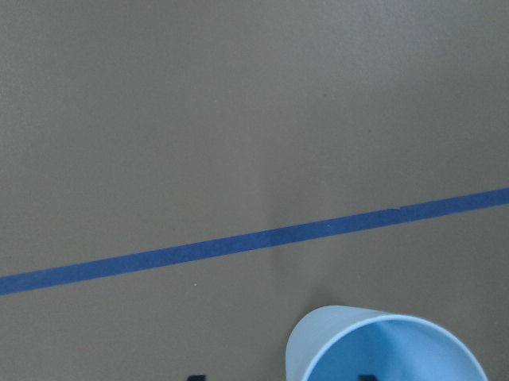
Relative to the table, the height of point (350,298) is 0.000 meters.
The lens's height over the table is 0.225 meters.
